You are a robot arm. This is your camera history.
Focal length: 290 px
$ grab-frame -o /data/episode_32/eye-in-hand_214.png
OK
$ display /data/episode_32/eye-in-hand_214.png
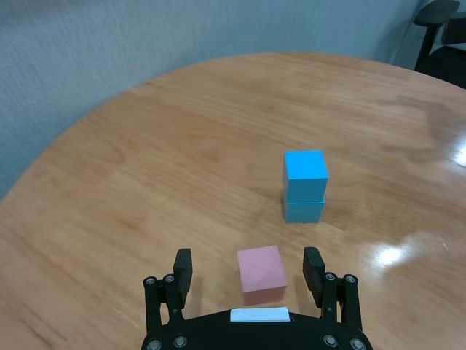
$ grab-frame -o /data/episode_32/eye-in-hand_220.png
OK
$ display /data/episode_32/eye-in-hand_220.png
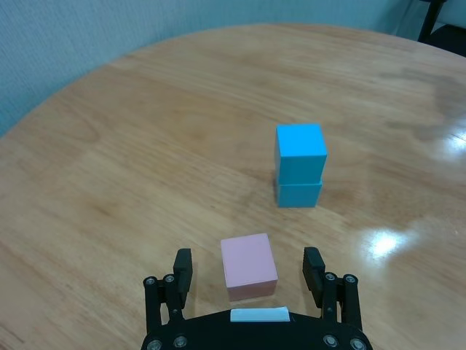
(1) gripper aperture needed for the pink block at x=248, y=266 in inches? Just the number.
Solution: 1.2
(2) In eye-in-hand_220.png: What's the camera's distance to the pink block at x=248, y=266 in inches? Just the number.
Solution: 6.6
